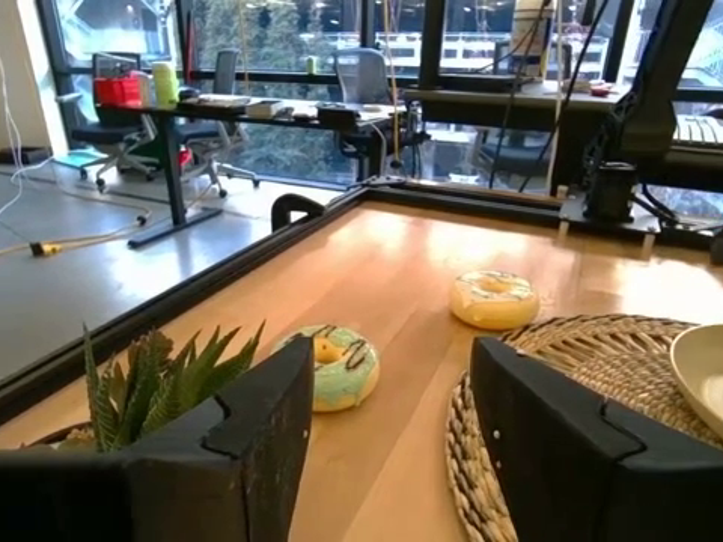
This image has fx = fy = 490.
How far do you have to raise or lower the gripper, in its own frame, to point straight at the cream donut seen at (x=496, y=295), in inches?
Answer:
4.4 in down
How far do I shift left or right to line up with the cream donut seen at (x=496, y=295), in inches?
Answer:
4.7 in right
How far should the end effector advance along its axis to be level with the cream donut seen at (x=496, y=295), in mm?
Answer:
314 mm
